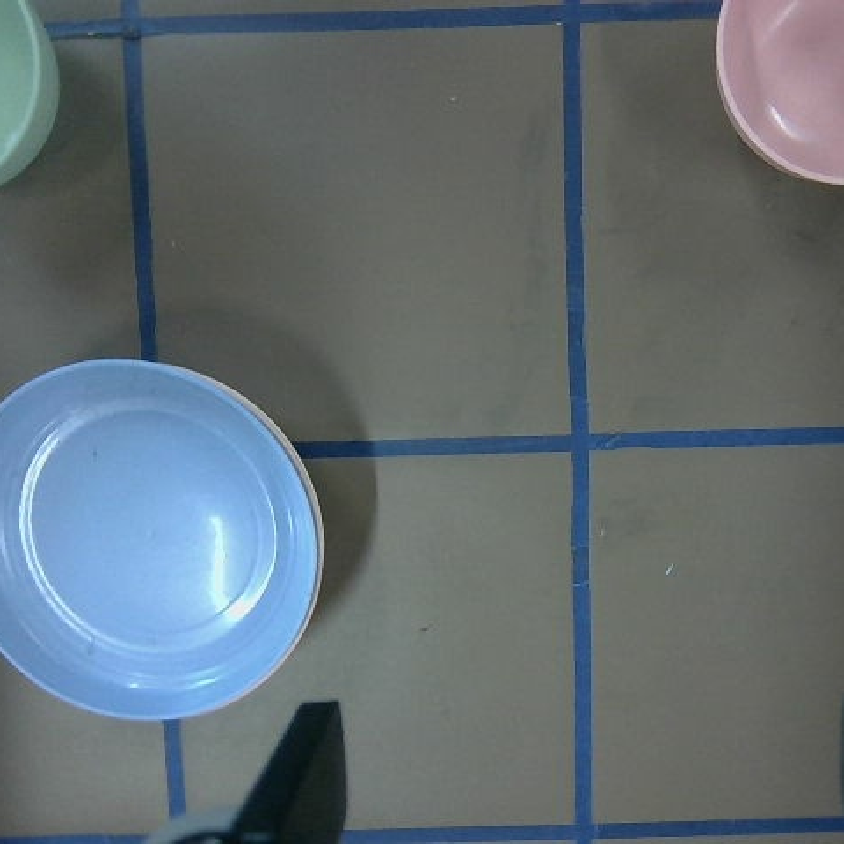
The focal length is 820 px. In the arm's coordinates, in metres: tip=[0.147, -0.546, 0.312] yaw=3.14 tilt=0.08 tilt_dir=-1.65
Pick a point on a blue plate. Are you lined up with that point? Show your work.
Blue plate: at (143, 517)
Where the gripper would land: (547, 505)
Error right in the image ≈ -0.234 m
Error up in the image ≈ -0.001 m
Image right, in the arm's axes = (cos(yaw), sin(yaw)) = (cos(3.14), sin(3.14)) = (-1.000, 0.002)
Image up, in the arm's axes = (-sin(yaw), cos(yaw)) = (-0.002, -1.000)
Move = error right * image right + error up * image up = -0.234 * (-1.000, 0.002) + (-0.001) * (-0.002, -1.000) = (0.234, 0.001) m
New position = tip + move = (0.147, -0.546) + (0.234, 0.001) = (0.381, -0.545) m
Distance to move = sqrt(0.234^2 + 0.001^2) = 0.234 m
Lined up (within 0.02 m)? 0.234 >= 0.02, so no
